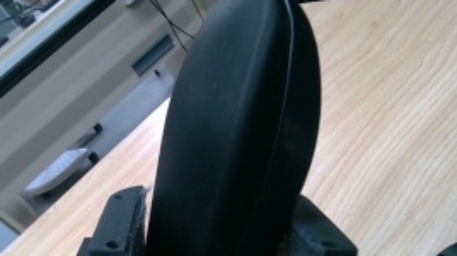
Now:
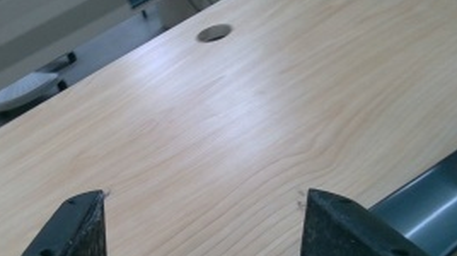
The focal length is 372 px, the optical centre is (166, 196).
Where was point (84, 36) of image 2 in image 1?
[105, 108]
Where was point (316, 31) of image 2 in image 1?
hidden
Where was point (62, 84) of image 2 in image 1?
[93, 156]
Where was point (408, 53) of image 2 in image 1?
[369, 102]
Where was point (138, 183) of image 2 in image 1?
out of view
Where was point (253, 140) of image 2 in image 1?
hidden
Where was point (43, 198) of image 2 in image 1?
out of view
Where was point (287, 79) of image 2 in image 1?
hidden
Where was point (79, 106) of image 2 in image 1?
[80, 206]
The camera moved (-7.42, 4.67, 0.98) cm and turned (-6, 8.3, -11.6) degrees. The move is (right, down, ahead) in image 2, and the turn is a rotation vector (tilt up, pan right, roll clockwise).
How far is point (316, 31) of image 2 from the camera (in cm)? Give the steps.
Match in image 1: hidden, so can't triangulate
Depth by eye: about 42.8 cm
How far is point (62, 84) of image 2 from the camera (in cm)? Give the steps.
Match in image 1: (93, 156)
Lens distortion: small
Corrected for the turn = (93, 156) rotated by (6, -8.3, 11.6) degrees = (48, 93)
Disparity in x = 48 - 62 = -14 px
Pixels from centre = 48 - 166 = -118 px
Depth = (focal length * move right - pixels from centre * move ahead) / disparity = (372 * (-7.42) - (-118) * 0.98) / (-14) = (-2760.24 - (-115.64)) / (-14) = -2644.6 / (-14) = 188.9 cm
